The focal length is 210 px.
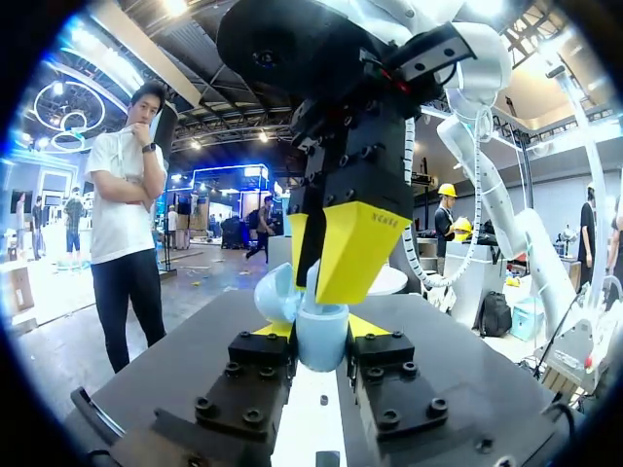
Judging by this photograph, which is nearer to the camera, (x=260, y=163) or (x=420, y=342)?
(x=420, y=342)

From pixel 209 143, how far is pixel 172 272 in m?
4.85

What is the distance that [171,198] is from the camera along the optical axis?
5.58 metres

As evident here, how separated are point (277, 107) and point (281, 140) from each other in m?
1.19

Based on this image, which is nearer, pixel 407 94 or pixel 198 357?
pixel 407 94

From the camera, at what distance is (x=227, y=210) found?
612.5 cm

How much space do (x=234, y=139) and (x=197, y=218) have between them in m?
2.89

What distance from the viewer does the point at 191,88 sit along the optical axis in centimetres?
250.8

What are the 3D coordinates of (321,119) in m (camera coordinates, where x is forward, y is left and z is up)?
(0.095, 0.000, 0.062)

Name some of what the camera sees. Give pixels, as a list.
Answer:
- lid [274, 293]

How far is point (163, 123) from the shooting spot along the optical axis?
2.20 metres

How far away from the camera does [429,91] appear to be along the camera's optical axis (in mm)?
65

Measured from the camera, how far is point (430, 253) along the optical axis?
8.028ft

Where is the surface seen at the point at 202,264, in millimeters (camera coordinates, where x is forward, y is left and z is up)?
(3908, 2559, -564)

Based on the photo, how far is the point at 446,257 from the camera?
6.375 feet

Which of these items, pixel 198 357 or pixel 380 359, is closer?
pixel 380 359

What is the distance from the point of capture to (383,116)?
0.06 metres

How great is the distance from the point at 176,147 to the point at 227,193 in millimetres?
2703
